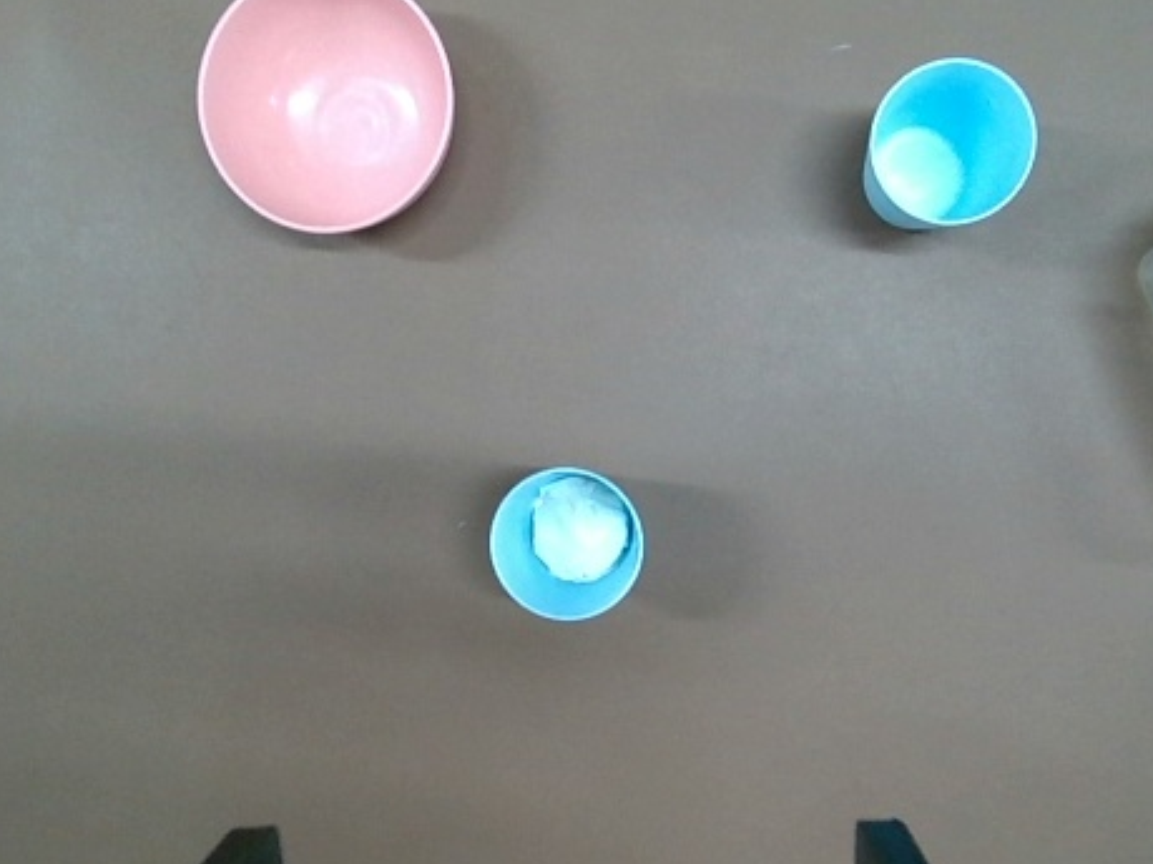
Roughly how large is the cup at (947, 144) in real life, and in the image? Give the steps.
Actual size ≈ 8.8 cm
Endpoints: (870, 144), (1036, 144)
Size in the image = 1036 − 870 = 166 px
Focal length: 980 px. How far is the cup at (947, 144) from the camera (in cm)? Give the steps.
Depth = focal length × actual size ÷ size in the image = 980 × 8.8 ÷ 166 = 52.0 cm
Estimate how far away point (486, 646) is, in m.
0.581
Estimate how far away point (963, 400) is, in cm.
54.6
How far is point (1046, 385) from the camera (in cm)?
54.3
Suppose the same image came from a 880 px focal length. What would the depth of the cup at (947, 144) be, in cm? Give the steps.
Depth = focal length × actual size ÷ size in the image = 880 × 8.8 ÷ 166 = 46.7 cm
